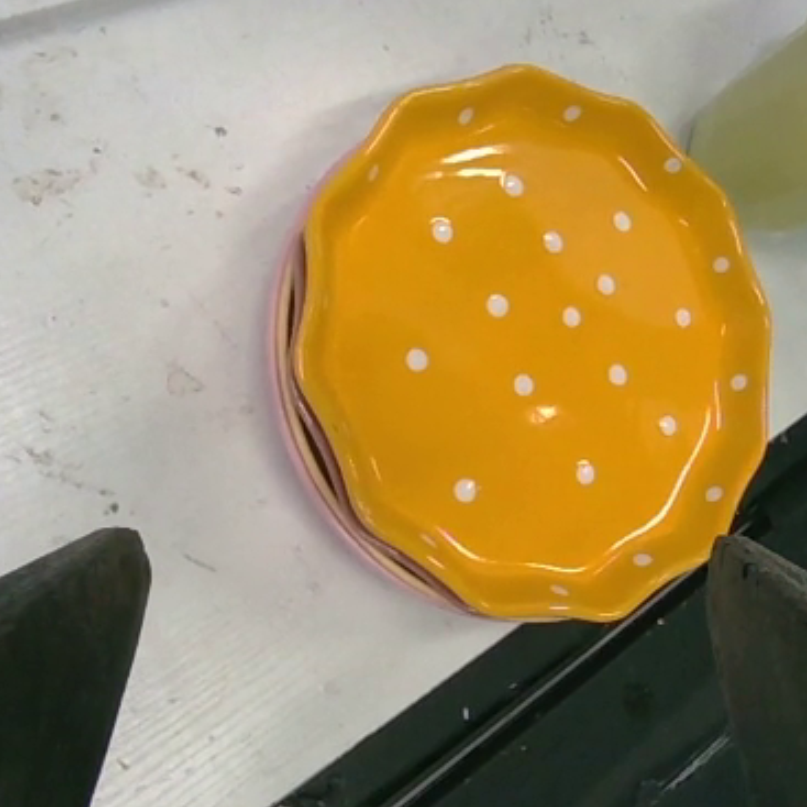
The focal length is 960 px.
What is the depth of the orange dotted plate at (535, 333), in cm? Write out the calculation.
Physical size: about 19.3 cm
Edges: (519, 616), (545, 72)
Size in pixels = sqrt((545 - 519)^2 + (616 - 72)^2) = 545 px
Distance = focal length * physical size / size in pixels = 960 * 19.3 / 545 = 34.0 cm
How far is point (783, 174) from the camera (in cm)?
39.8
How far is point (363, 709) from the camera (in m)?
0.35
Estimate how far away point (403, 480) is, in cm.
31.7
